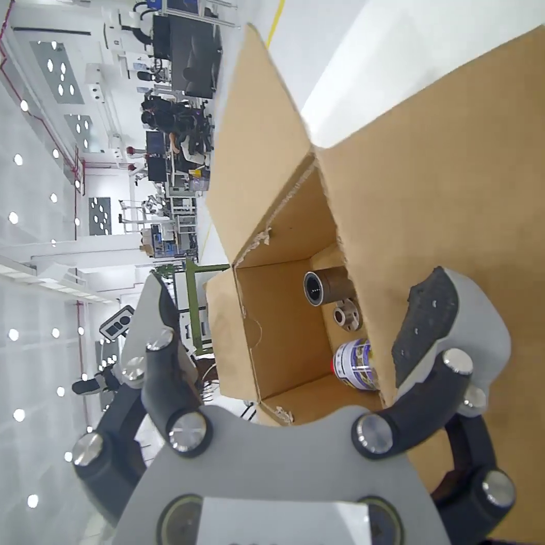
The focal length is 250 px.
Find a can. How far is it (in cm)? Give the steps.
Position in the image: (355, 363)
Edges: (348, 342), (357, 389)
Size in the image = √((357 − 348)² + (389 − 342)²) = 48 px
True size ≈ 5.8 cm
Depth = focal length × true size ÷ size in the image = 250 × 5.8 ÷ 48 = 30.2 cm
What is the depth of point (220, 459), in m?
0.053
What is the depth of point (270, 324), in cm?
43.0
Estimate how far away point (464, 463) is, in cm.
6.6
